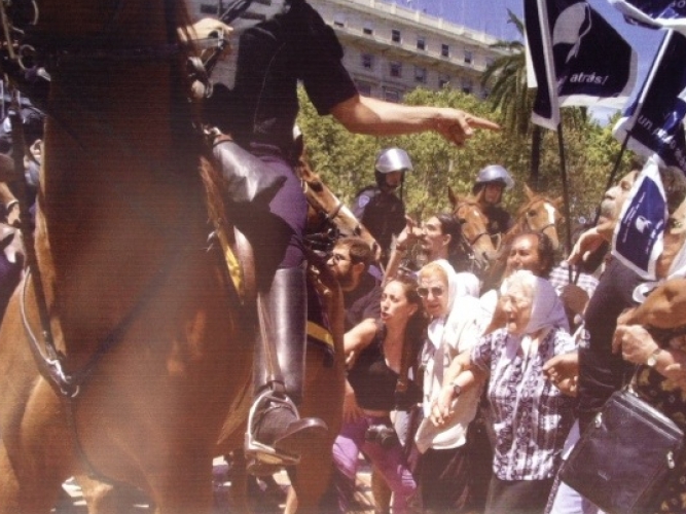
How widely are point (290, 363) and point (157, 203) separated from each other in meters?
0.93

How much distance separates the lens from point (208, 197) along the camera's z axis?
3.17 m

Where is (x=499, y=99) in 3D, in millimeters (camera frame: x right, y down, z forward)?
(1364, -1378, 7702)

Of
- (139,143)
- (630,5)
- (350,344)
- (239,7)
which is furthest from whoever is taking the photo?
(350,344)

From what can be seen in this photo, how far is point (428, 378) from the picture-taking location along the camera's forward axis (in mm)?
5596

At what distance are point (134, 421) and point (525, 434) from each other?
2339 mm

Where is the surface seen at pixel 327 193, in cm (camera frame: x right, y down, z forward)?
(-9, -35, 494)

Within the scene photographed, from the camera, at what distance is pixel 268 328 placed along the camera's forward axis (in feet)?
11.4

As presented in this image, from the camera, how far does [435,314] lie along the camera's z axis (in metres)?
5.64

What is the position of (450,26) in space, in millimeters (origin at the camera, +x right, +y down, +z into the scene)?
(693, -1481, 5665)

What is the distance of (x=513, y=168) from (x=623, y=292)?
443cm

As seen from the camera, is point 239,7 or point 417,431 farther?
point 417,431

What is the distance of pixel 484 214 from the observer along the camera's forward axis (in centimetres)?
821

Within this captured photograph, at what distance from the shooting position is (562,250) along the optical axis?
260 inches

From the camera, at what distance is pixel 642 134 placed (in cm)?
446

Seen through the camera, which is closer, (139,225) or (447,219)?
(139,225)

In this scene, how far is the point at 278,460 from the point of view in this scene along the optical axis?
3.55 m

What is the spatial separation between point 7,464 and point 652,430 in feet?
7.86

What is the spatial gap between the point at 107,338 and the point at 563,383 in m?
2.45

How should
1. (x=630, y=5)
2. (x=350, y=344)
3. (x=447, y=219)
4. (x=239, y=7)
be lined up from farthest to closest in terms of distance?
(x=447, y=219) → (x=350, y=344) → (x=630, y=5) → (x=239, y=7)

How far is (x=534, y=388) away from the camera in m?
4.64

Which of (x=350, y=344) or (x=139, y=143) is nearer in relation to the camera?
(x=139, y=143)

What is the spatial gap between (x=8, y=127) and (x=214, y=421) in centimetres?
256
